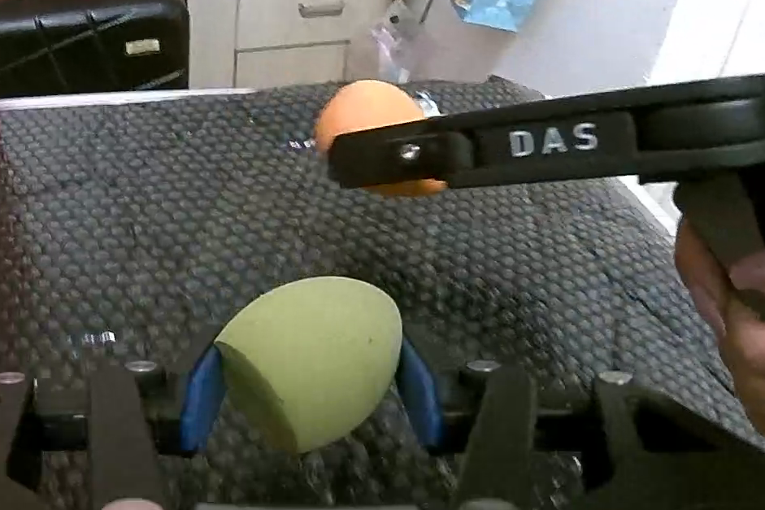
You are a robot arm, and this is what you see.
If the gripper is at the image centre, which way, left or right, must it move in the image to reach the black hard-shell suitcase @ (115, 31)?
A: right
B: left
B: left
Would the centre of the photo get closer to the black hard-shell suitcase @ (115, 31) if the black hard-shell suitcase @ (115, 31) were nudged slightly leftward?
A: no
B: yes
A: no
